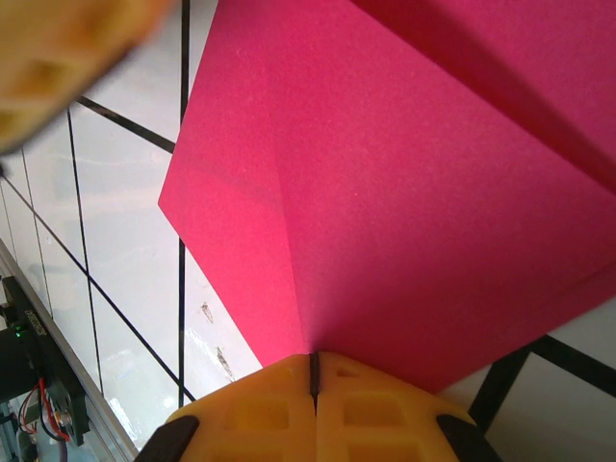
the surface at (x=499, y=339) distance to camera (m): 0.062
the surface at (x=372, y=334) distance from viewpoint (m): 0.080
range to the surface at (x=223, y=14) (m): 0.088
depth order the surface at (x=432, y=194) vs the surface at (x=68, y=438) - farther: surface at (x=68, y=438)
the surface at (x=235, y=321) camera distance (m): 0.118
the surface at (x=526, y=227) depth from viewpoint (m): 0.056
